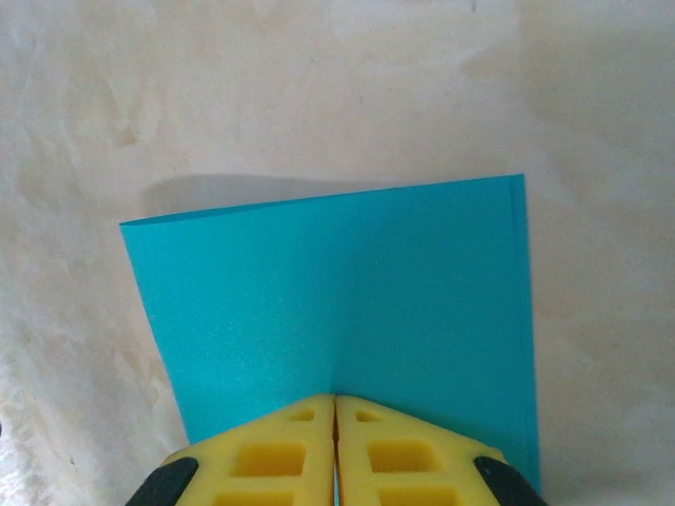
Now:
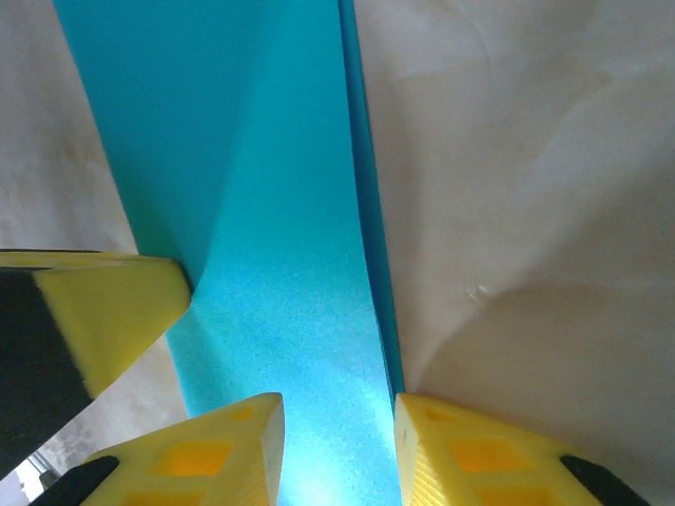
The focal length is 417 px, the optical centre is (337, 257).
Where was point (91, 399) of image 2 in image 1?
moved
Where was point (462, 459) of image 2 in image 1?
on the gripper
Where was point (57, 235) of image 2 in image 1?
[89, 406]
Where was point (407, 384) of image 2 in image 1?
moved
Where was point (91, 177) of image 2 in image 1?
[153, 391]
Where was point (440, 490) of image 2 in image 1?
on the gripper
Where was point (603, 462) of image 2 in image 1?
on the gripper
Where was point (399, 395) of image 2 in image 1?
on the gripper
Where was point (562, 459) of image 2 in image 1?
on the gripper
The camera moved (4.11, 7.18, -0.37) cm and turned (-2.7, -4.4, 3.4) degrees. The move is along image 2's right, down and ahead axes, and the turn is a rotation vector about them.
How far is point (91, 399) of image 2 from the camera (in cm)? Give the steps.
In image 1: it moved, so can't triangulate
Estimated depth ≈ 10.5 cm
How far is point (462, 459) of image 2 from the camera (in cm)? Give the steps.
In image 1: it moves with the camera, so can't triangulate
Estimated depth ≈ 7.0 cm
